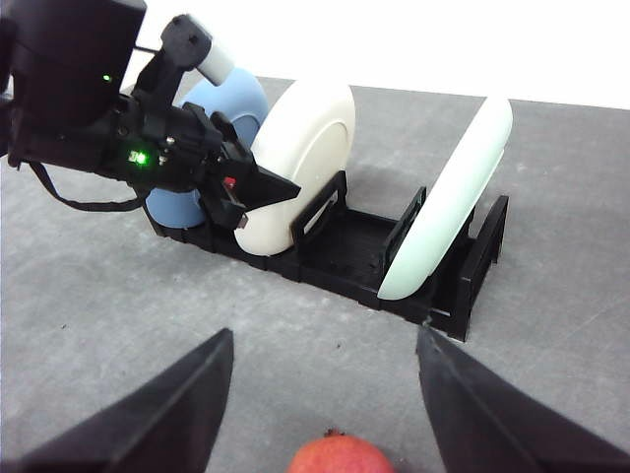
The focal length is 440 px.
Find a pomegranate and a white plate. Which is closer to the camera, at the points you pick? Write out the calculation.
Pomegranate: at (341, 457), depth ≈ 26.9 cm
White plate: at (304, 138), depth ≈ 36.4 cm
Compare the depths: 26.9 < 36.4
Closer: pomegranate
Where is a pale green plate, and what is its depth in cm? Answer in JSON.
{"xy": [448, 211], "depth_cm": 29.8}
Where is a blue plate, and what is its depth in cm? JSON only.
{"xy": [251, 98], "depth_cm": 45.7}
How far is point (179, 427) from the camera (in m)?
0.088
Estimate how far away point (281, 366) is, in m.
0.400
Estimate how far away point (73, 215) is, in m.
0.632
